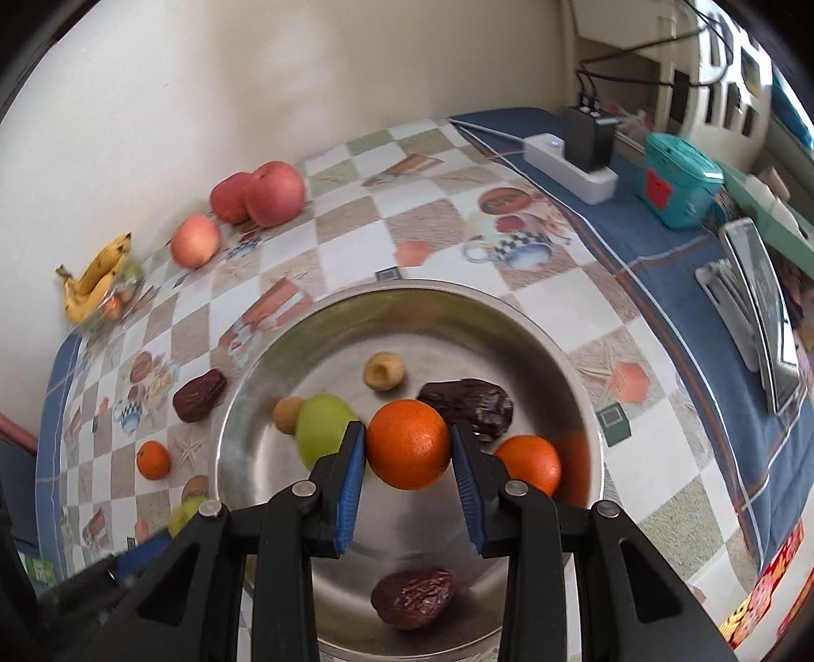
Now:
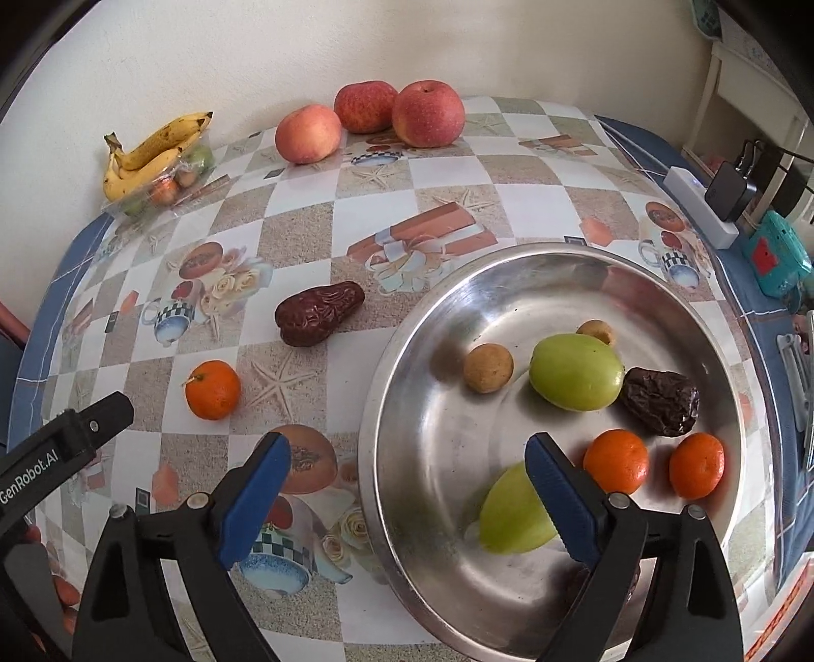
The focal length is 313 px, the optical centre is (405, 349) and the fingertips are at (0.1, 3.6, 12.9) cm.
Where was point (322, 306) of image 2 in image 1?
[195, 392]
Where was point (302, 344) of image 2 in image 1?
[192, 420]
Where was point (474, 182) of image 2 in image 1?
[303, 249]
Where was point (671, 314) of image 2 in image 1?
[476, 316]
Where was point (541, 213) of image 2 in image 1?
[356, 258]
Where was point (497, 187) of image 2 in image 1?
[320, 247]
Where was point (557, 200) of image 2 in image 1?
[374, 237]
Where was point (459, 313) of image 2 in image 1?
[272, 378]
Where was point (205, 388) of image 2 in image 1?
[145, 460]
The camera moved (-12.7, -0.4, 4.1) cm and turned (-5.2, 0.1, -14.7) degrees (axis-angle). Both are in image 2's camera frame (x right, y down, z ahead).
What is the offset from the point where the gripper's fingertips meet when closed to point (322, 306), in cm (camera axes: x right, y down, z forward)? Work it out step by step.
Match in image 1: (195, 392)
Lens distortion: too large to triangulate
Estimated depth ≈ 17.1 cm
Right of the camera ≈ -4.7 cm
Down from the camera ≈ -2.5 cm
Offset = (right, down, depth) − fingertips = (-4.7, -2.5, 17.1) − (0.1, 3.6, 12.9) = (-4.8, -6.1, 4.2) cm
Would closing now pinch that exact spot? no
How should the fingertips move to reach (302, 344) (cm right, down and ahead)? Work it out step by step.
Match in image 1: (192, 420)
Lens distortion: too large to triangulate
Estimated depth ≈ 17.3 cm
Right of the camera ≈ -5.9 cm
Down from the camera ≈ -0.3 cm
Offset = (right, down, depth) − fingertips = (-5.9, -0.3, 17.3) − (0.1, 3.6, 12.9) = (-6.0, -3.9, 4.4) cm
Would closing now pinch that exact spot? no
